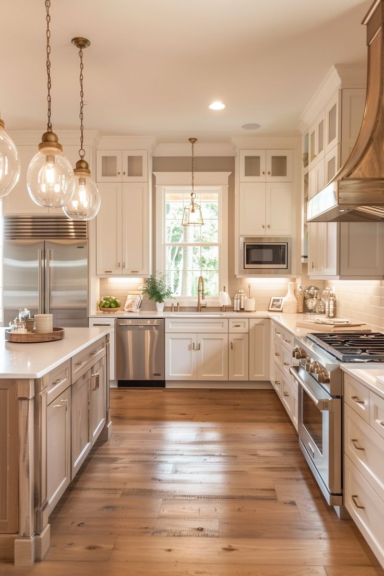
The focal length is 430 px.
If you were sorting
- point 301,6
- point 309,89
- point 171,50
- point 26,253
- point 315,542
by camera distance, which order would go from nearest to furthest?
point 315,542, point 301,6, point 171,50, point 309,89, point 26,253

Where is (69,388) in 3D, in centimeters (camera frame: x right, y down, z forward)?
(-72, 59, 251)

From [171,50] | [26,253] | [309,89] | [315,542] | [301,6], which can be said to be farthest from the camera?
[26,253]

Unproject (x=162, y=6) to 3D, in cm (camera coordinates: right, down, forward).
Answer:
(-18, -174, 265)

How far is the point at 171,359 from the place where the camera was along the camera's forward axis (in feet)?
16.8

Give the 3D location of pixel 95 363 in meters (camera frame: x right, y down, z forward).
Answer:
(-0.71, 0.56, 3.16)

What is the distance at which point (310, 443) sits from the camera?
111 inches

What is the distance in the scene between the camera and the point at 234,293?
5617 mm

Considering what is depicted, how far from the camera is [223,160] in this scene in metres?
5.59

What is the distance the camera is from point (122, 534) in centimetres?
224

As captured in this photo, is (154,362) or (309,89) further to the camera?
(154,362)

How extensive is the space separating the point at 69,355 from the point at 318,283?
12.0 feet

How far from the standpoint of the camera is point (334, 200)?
89.7 inches

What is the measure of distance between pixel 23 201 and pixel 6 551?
3952mm

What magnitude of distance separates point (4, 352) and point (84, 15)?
7.18 feet

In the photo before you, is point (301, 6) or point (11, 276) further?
point (11, 276)

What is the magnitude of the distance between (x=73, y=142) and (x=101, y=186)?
590mm

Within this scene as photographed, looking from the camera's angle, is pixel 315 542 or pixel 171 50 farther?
pixel 171 50

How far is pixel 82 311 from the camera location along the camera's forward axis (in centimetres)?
504

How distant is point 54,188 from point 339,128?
243 cm

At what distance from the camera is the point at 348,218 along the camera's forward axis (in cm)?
306

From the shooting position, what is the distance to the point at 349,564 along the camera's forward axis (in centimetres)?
200

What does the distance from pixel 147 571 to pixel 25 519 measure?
24.0 inches
